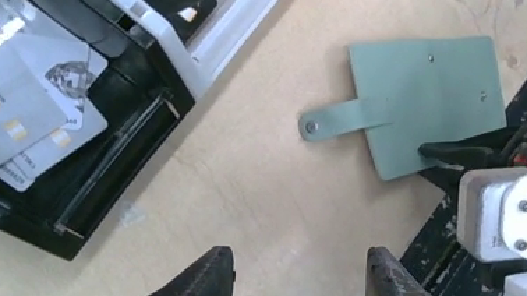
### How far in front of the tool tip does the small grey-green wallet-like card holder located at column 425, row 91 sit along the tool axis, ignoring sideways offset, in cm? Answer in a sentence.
The along-axis distance from the fingertips to the small grey-green wallet-like card holder located at column 425, row 91 works out to 26.2cm.

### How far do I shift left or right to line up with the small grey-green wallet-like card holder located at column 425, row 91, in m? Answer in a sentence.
The lateral move that lines the hand up with the small grey-green wallet-like card holder located at column 425, row 91 is 0.086m right.

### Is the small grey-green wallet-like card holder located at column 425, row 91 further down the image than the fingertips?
No.

